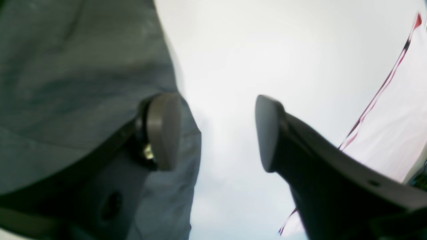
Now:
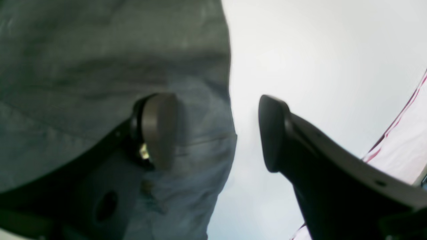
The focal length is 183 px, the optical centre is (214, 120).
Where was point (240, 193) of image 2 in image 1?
[216, 185]
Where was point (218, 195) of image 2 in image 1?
[194, 188]
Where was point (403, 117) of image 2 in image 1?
[376, 101]
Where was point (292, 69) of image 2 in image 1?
[241, 70]
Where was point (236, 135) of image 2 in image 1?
[200, 132]
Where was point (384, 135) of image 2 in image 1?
[360, 119]
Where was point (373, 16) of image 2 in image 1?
[311, 15]
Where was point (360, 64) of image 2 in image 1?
[311, 59]
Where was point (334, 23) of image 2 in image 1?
[273, 27]
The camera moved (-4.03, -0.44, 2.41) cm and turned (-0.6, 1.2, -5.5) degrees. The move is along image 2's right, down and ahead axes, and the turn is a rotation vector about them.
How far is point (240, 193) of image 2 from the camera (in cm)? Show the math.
Match in image 1: (216, 185)
Lens distortion: small
With the camera's turn undone = (216, 185) rotated by (0.6, -1.2, 5.5) degrees = (206, 183)
Disparity in x = 206 - 240 = -34 px
Pixels from centre = 206 - 214 = -8 px
Depth = (focal length * move right - pixels from centre * move ahead) / disparity = (183 * (-4.03) - (-8) * 2.41) / (-34) = (-737.49 - (-19.28)) / (-34) = -718.21 / (-34) = 21.1 cm
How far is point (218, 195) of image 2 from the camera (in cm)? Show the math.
Match in image 1: (194, 188)
Lens distortion: small
With the camera's turn undone = (194, 188) rotated by (0.6, -1.2, 5.5) degrees = (184, 184)
Disparity in x = 184 - 218 = -34 px
Pixels from centre = 184 - 214 = -30 px
Depth = (focal length * move right - pixels from centre * move ahead) / disparity = (183 * (-4.03) - (-30) * 2.41) / (-34) = (-737.49 - (-72.3)) / (-34) = -665.19 / (-34) = 19.6 cm
